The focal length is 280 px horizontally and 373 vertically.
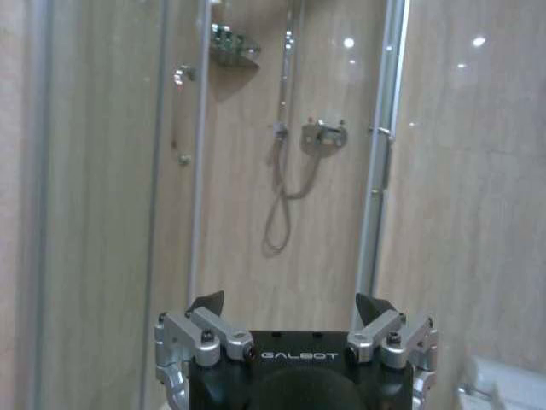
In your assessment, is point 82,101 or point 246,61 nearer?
point 82,101

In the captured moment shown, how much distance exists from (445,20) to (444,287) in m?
0.827

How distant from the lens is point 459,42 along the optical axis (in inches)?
44.46

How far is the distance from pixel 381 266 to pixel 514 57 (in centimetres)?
78.7

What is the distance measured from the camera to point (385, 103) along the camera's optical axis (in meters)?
0.837

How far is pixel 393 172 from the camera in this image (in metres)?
1.195

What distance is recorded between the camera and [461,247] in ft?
3.783

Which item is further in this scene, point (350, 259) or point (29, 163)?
point (350, 259)

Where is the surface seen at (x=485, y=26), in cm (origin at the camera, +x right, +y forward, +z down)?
(82.2, 110.0, -53.8)

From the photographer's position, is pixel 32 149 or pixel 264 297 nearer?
pixel 32 149

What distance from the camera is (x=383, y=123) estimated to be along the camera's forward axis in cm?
84.9

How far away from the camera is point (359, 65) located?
4.101 feet

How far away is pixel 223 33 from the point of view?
1320mm

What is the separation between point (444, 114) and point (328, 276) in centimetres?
71.6

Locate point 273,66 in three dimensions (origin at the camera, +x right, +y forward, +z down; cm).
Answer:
(-1.4, 137.1, -52.1)

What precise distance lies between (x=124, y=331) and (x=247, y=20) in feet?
3.940

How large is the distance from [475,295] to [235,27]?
1430 mm

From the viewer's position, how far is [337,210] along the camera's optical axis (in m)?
1.292

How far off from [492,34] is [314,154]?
77.5cm

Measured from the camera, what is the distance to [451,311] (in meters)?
1.169

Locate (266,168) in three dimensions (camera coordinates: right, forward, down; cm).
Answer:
(-4.8, 139.4, -14.8)
